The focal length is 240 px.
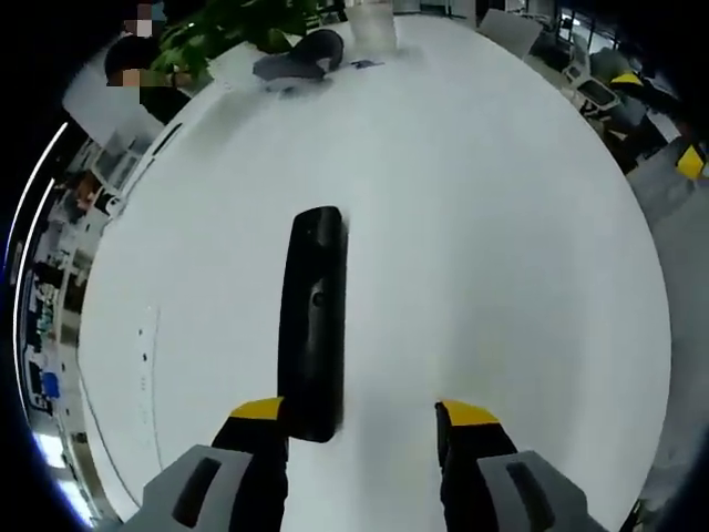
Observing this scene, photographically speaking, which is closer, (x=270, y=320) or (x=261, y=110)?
(x=270, y=320)

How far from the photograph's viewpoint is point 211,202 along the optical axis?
0.684ft

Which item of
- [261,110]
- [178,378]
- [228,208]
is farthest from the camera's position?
[261,110]

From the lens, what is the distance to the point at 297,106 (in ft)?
0.793

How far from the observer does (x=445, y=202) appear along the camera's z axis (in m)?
0.159

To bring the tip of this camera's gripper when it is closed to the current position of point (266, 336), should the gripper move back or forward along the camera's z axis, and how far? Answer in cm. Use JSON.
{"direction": "forward", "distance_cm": 2.6}

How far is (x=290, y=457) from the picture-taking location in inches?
4.79

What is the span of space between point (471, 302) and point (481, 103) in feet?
0.819

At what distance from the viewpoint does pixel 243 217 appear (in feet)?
0.618

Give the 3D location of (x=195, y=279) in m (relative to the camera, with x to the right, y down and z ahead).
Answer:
(-0.162, -0.005, 0.179)

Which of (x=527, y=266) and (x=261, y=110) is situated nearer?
(x=527, y=266)

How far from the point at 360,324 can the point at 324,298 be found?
2.7 cm

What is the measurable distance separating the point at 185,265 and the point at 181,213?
9.2cm

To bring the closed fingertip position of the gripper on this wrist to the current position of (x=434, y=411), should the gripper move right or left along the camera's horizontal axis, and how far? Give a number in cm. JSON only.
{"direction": "right", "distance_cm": 4.2}

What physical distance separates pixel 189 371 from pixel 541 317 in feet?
0.912

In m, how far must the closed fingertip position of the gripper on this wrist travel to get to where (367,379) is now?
0.010

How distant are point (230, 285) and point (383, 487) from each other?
0.186 meters

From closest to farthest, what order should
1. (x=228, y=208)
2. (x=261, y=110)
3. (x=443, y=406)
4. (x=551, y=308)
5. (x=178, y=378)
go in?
1. (x=443, y=406)
2. (x=551, y=308)
3. (x=178, y=378)
4. (x=228, y=208)
5. (x=261, y=110)

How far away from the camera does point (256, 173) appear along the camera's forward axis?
0.676 feet

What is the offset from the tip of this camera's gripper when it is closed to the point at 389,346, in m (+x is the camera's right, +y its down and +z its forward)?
(0.016, -0.014, 0.011)

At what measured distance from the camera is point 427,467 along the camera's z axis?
108 mm

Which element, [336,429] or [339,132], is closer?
[336,429]

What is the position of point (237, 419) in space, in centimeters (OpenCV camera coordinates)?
(-5.3, 5.5, 7.4)

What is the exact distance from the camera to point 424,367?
128 mm

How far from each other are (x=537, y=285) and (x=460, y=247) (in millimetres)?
62

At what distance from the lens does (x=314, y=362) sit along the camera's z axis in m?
0.128

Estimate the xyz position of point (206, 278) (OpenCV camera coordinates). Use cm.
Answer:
(-14.5, -0.6, 17.6)
